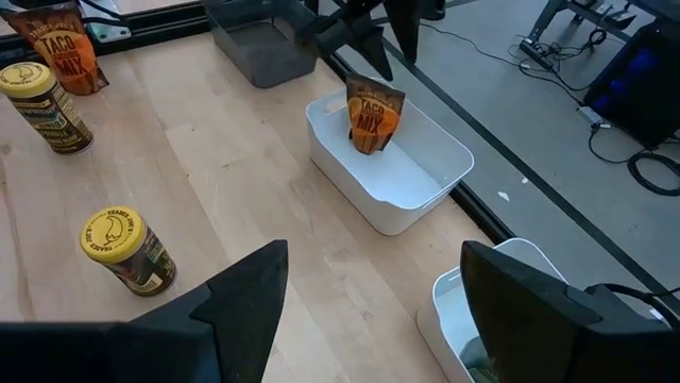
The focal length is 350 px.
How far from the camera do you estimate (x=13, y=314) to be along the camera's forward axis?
0.336 m

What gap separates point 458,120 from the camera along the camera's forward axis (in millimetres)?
1861

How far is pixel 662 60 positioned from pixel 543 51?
2.363 ft

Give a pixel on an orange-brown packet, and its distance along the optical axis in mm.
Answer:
(371, 117), 464 mm

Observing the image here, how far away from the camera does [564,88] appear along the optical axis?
213.8cm

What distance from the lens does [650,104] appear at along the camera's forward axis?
1.793 meters

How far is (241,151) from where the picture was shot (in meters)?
0.487

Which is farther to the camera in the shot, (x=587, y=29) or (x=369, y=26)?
(x=587, y=29)

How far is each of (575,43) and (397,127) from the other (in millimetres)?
2755

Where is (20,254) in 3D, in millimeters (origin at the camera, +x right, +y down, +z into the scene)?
(-349, 68, 369)

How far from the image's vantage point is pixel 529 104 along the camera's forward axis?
2.015m

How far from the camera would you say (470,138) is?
1.791 meters

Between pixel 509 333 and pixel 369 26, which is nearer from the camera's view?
pixel 509 333

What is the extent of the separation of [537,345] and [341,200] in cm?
39.2

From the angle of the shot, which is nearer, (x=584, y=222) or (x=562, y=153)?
(x=584, y=222)

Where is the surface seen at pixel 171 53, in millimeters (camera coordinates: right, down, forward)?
(-295, -241, 592)

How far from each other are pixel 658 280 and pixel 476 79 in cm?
136.3

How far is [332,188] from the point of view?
469mm
